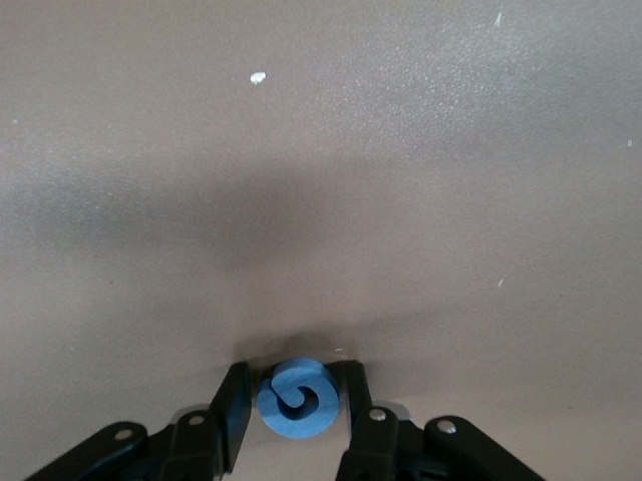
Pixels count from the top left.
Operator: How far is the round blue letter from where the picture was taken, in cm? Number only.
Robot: 15.1
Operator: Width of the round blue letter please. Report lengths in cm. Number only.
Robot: 3.2
